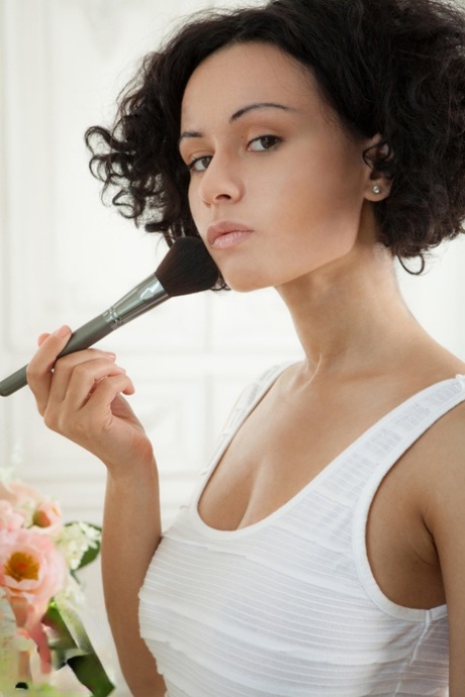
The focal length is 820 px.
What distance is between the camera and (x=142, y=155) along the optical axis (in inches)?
37.5

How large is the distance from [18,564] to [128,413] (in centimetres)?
29

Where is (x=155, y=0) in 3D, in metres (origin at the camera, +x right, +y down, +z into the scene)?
(-0.20, -0.88, 2.08)

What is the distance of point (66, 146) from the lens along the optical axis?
207 cm

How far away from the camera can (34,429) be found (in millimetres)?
2105

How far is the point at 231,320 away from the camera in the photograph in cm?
220

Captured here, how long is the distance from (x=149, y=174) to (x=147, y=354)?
3.98 ft

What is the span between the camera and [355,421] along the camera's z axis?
0.74m

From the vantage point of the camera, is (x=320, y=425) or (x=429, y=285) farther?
(x=429, y=285)

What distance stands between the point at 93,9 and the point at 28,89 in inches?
10.4

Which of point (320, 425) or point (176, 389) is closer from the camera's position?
point (320, 425)

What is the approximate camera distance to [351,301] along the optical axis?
2.56 ft

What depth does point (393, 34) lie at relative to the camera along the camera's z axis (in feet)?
2.39

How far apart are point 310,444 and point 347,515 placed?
0.34 ft

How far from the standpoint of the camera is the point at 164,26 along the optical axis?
197cm

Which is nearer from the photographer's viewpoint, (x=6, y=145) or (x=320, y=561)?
(x=320, y=561)

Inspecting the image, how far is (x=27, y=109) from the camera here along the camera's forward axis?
2029 mm

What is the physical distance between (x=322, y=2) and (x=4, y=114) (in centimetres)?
145

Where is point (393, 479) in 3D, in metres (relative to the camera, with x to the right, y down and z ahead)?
(0.13, 0.11, 0.67)

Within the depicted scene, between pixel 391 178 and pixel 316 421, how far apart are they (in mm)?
239

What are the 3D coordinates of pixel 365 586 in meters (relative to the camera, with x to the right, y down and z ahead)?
(0.11, 0.19, 0.67)
